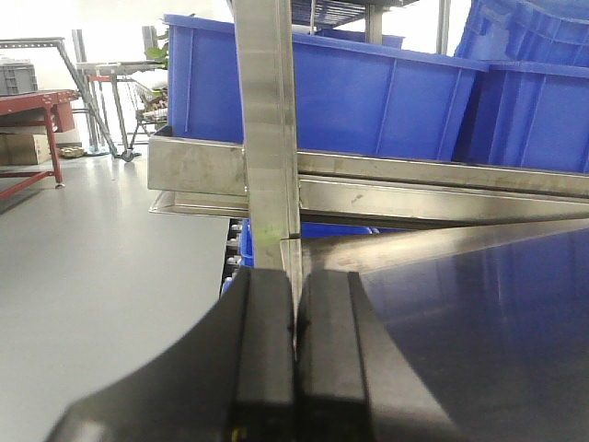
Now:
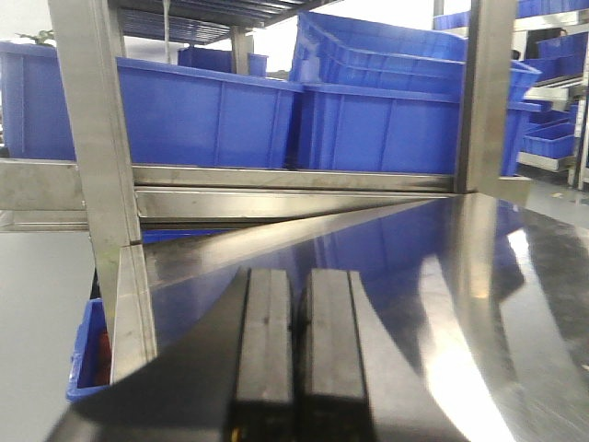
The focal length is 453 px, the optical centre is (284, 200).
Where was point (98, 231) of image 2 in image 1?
[259, 220]
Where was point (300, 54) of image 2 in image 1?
[476, 28]
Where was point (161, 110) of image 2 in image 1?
[325, 90]
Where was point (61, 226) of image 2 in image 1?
[219, 211]
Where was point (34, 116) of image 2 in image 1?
[199, 94]
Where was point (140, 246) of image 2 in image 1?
[298, 240]
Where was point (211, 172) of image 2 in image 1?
[378, 163]
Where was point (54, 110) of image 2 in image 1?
[218, 89]
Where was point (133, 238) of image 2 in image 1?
[293, 230]
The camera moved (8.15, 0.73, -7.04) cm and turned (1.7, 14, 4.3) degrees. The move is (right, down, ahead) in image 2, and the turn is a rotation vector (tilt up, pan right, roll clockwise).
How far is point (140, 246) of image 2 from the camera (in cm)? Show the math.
In image 1: (298, 240)
Lens distortion: small
Without the rotation = (298, 240) rotated by (-1.7, -14, -4.3) degrees = (189, 258)
Shift in x = 189 - 140 = 49 px
Pixels from centre = 189 - 284 = -95 px
Depth = (focal length * move right - pixels from centre * move ahead) / shift = (453 * 8.15 - (-95) * (-7.04)) / 49 = (3691.95 - 668.8) / 49 = 3023.15 / 49 = 61.7 cm
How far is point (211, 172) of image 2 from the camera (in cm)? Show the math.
In image 1: (378, 163)
Lens distortion: small
Without the rotation = (378, 163) rotated by (-1.7, -14, -4.3) degrees = (264, 174)
Shift in x = 264 - 211 = 53 px
Pixels from centre = 264 - 284 = -20 px
Depth = (focal length * move right - pixels from centre * move ahead) / shift = (453 * 8.15 - (-20) * (-7.04)) / 53 = (3691.95 - 140.8) / 53 = 3551.15 / 53 = 67.0 cm
